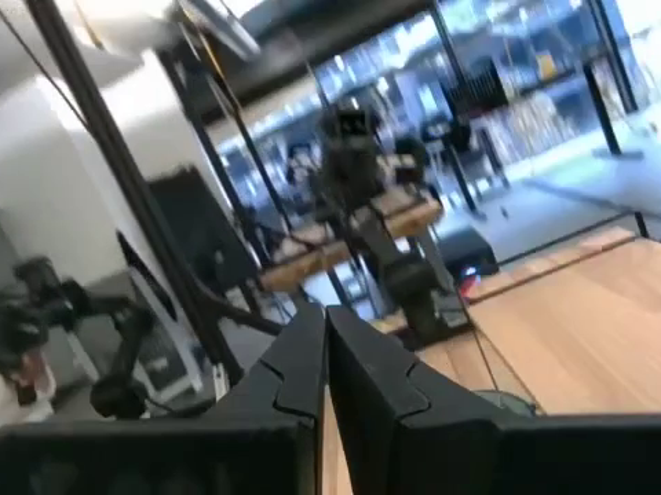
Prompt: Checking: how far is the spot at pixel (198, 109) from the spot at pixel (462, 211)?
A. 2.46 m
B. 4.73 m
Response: A.

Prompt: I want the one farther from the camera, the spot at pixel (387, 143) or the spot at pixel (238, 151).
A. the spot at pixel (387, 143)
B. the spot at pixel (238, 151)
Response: B.

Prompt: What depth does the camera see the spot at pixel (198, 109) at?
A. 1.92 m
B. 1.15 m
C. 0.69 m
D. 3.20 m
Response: D.

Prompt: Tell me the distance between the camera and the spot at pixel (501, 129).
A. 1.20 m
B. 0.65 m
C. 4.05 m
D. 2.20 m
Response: C.

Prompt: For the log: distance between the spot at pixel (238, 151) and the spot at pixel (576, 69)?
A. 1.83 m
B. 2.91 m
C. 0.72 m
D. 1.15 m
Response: B.

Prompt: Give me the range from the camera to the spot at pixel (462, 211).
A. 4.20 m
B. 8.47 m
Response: A.

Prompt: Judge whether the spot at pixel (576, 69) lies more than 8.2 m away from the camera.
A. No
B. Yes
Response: A.

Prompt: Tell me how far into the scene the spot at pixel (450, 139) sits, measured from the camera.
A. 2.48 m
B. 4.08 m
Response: B.

